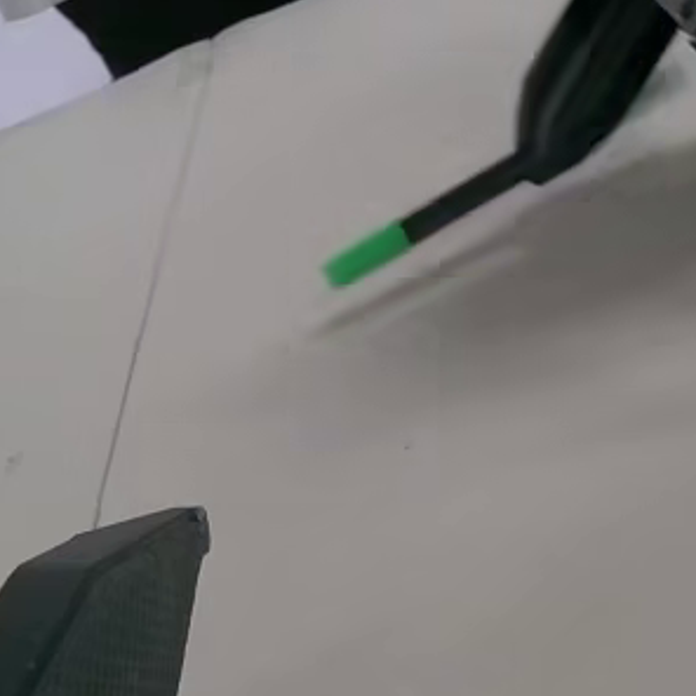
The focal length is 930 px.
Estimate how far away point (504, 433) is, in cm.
27.7
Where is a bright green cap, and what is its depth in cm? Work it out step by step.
Pixel: (384, 243)
Endpoints: (327, 279), (404, 233)
Span in pixels = √((404 - 327)² + (279 - 233)²) = 90 px
Physical span ≈ 3.5 cm
Distance = focal length · physical span / span in pixels = 930 · 3.5 / 90 = 36.2 cm
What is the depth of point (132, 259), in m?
0.453
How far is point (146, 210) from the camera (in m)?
0.486
